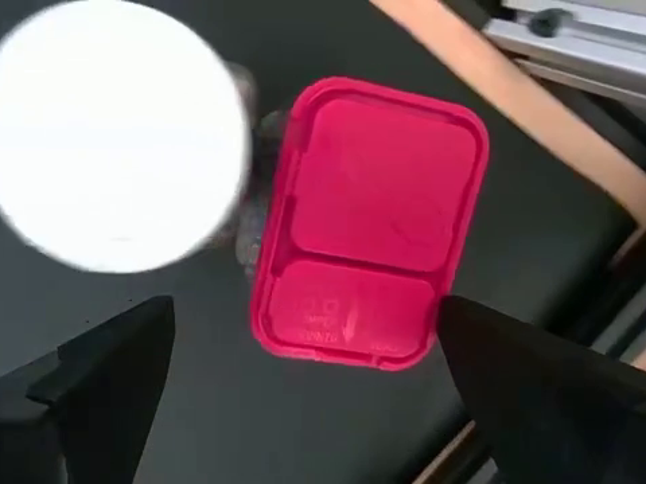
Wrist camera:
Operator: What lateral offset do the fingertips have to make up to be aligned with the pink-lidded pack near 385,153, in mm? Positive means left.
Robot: -17
